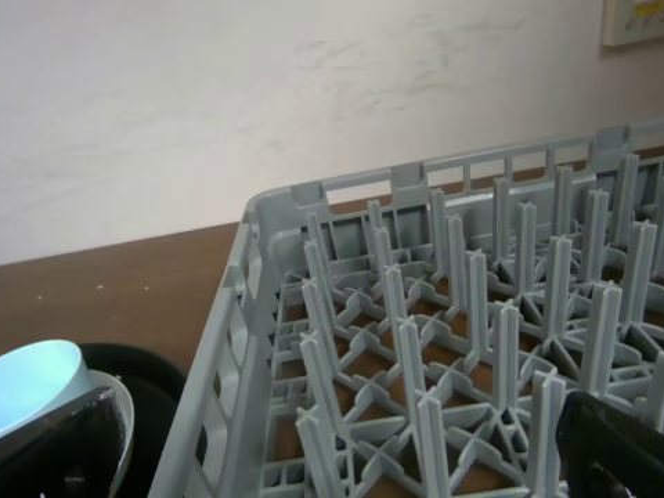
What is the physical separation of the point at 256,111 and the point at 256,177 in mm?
89

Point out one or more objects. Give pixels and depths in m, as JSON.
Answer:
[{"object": "blue cup", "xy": [13, 394], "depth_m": 0.282}]

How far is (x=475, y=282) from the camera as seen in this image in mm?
286

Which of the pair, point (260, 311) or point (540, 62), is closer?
point (260, 311)

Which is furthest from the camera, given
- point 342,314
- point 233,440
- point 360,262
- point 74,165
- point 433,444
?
point 74,165

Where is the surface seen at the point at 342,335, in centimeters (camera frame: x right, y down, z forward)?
(0.9, 7.1, 36.7)

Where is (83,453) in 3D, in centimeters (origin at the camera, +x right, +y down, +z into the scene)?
(-4.5, 3.7, 8.2)

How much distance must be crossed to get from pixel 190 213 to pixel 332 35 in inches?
12.02

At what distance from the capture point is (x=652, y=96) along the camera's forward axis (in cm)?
57.8

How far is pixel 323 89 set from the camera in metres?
0.563

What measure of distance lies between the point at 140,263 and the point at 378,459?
44.4cm

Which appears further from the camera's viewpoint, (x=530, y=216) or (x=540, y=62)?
(x=540, y=62)

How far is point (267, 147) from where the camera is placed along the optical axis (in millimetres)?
595

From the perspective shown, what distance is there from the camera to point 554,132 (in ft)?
1.954

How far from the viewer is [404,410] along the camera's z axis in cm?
28.4

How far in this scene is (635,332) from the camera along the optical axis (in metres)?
0.300

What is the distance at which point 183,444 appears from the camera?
18.7cm

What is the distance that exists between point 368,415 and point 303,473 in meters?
0.056
